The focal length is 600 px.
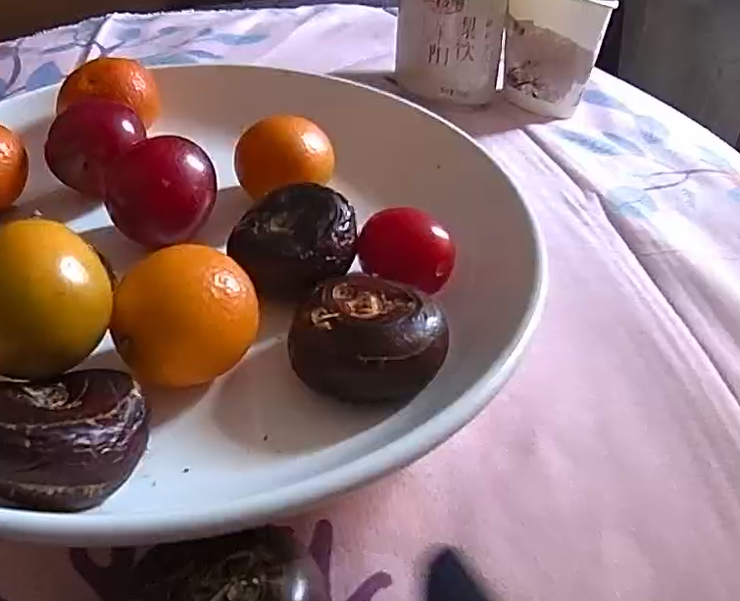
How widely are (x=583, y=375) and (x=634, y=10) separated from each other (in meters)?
1.519

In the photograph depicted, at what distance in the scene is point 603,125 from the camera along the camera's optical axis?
1.191 feet

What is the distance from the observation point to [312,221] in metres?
0.177

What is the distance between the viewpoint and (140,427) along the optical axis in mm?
122

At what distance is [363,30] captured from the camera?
46.3 centimetres

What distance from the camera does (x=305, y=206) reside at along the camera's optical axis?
0.180m

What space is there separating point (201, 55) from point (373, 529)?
1.156ft

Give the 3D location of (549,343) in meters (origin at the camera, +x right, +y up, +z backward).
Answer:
(0.062, -0.013, -0.201)

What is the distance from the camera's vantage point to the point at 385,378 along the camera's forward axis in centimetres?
14.7

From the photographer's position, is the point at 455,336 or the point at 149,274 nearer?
the point at 149,274

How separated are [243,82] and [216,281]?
17.1 cm

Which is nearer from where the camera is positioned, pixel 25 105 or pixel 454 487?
pixel 454 487

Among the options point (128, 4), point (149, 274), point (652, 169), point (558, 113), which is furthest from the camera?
point (128, 4)

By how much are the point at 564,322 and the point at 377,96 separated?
129 millimetres

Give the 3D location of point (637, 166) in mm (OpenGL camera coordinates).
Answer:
(159, 80, -322)

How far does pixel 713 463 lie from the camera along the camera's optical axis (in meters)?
0.171

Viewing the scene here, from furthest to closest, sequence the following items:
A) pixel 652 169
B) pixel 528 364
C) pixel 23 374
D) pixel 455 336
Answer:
pixel 652 169 > pixel 528 364 > pixel 455 336 > pixel 23 374

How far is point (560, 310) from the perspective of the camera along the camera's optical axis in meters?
0.216

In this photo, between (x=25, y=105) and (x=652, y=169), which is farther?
(x=652, y=169)

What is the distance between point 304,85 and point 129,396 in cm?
19.9

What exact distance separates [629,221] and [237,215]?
0.604 feet

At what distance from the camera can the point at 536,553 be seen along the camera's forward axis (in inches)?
5.55

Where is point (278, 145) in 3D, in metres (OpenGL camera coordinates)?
(-0.030, 0.056, -0.211)
